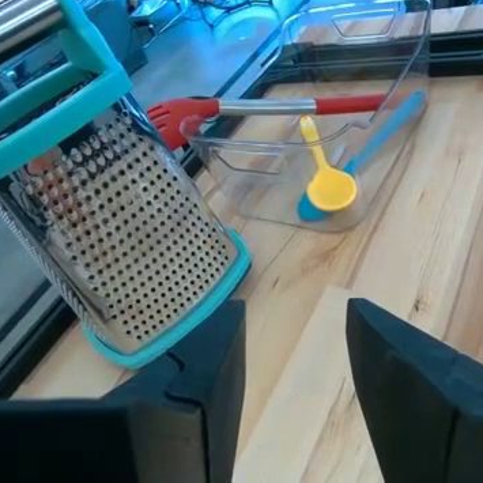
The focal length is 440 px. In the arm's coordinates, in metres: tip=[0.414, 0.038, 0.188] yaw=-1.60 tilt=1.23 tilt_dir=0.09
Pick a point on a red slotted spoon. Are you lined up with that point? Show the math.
Red slotted spoon: at (181, 117)
Where the gripper would land if lowered straight down: below the image
Gap right in the image ≈ -0.115 m
Gap up in the image ≈ 0.334 m
Image right, in the arm's axes = (cos(yaw), sin(yaw)) = (cos(-1.60), sin(-1.60)) = (-0.029, -1.000)
Image up, in the arm's axes = (-sin(yaw), cos(yaw)) = (1.000, -0.029)
Move = gap right * image right + gap up * image up = -0.115 * (-0.029, -1.000) + 0.334 * (1.000, -0.029) = (0.337, 0.105) m
Target = tip + move = (0.414, 0.038) + (0.337, 0.105) = (0.751, 0.143) m
Length of the move = sqrt(0.337^2 + 0.105^2) = 0.353 m
Lined up (within 0.02 m)? 0.353 >= 0.02, so no
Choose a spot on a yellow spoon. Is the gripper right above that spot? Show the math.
Yellow spoon: at (325, 177)
Where the gripper would land if lowered straight down: below the image
Gap right in the image ≈ 0.006 m
Gap up in the image ≈ 0.281 m
Image right, in the arm's axes = (cos(yaw), sin(yaw)) = (cos(-1.60), sin(-1.60)) = (-0.029, -1.000)
Image up, in the arm's axes = (-sin(yaw), cos(yaw)) = (1.000, -0.029)
Move = gap right * image right + gap up * image up = 0.006 * (-0.029, -1.000) + 0.281 * (1.000, -0.029) = (0.281, -0.014) m
Target = tip + move = (0.414, 0.038) + (0.281, -0.014) = (0.695, 0.024) m
Length of the move = sqrt(0.281^2 + (-0.014)^2) = 0.281 m
Lined up (within 0.02 m)? 0.281 >= 0.02, so no
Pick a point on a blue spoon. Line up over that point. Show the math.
Blue spoon: at (393, 119)
Where the gripper would land if lowered straight down: below the image
Gap right in the image ≈ 0.086 m
Gap up in the image ≈ 0.358 m
Image right, in the arm's axes = (cos(yaw), sin(yaw)) = (cos(-1.60), sin(-1.60)) = (-0.029, -1.000)
Image up, in the arm's axes = (-sin(yaw), cos(yaw)) = (1.000, -0.029)
Move = gap right * image right + gap up * image up = 0.086 * (-0.029, -1.000) + 0.358 * (1.000, -0.029) = (0.356, -0.096) m
Target = tip + move = (0.414, 0.038) + (0.356, -0.096) = (0.770, -0.058) m
Length of the move = sqrt(0.356^2 + (-0.096)^2) = 0.369 m
Already lined up (within 0.02 m)? 0.369 >= 0.02, so no
